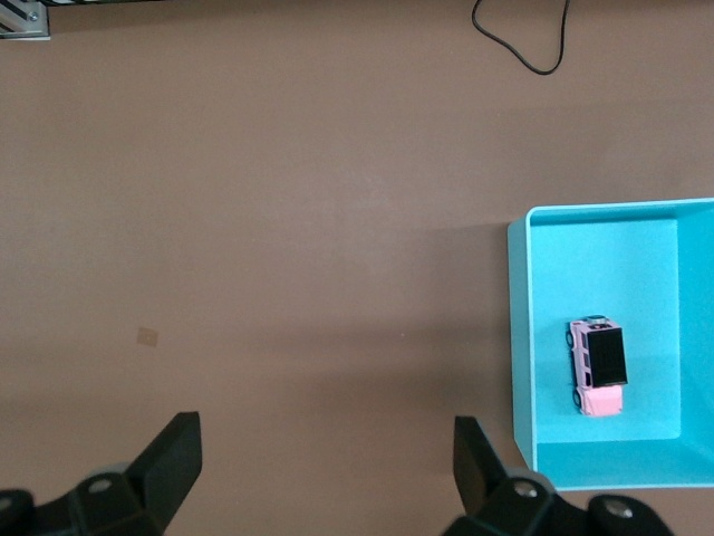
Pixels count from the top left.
Prompt: Determine the length of the pink jeep toy.
a) 12cm b) 26cm
Response: a

Prompt: How far back from the lens is the pink jeep toy?
a) 52cm b) 25cm
Response: a

